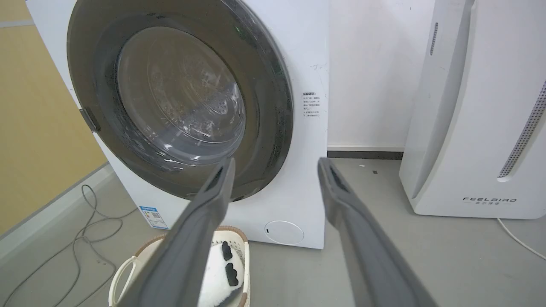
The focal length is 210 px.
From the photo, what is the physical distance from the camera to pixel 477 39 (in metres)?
0.39

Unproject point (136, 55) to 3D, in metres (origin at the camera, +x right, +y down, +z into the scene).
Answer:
(-0.283, -0.198, 0.429)

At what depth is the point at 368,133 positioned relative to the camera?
2.972 feet

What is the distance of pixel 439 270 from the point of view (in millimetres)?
541

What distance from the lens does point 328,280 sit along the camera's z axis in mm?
559

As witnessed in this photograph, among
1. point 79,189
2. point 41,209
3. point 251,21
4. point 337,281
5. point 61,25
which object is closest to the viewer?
point 251,21

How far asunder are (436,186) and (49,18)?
3.397ft

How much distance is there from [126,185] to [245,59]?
0.56 metres

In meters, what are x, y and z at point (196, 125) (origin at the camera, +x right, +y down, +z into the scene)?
(-0.185, -0.061, 0.512)

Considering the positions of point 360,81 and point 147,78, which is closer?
point 147,78

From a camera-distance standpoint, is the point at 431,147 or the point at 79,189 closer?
the point at 431,147

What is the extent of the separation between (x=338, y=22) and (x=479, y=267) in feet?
2.78

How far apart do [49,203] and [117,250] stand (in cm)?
48.5

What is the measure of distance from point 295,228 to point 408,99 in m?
0.66

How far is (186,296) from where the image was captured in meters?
0.05

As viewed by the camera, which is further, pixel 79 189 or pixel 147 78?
pixel 79 189

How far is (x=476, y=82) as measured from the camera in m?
0.42

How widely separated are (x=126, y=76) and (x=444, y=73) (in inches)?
28.97

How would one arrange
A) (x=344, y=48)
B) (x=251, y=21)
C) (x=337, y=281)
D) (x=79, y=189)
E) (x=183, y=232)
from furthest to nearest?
(x=79, y=189) > (x=344, y=48) > (x=337, y=281) > (x=251, y=21) > (x=183, y=232)

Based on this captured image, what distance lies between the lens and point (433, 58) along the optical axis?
541mm

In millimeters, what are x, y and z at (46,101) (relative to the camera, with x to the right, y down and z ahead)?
(-964, -210, 850)

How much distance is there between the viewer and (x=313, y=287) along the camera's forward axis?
1.805 feet

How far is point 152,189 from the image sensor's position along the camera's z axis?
615 mm
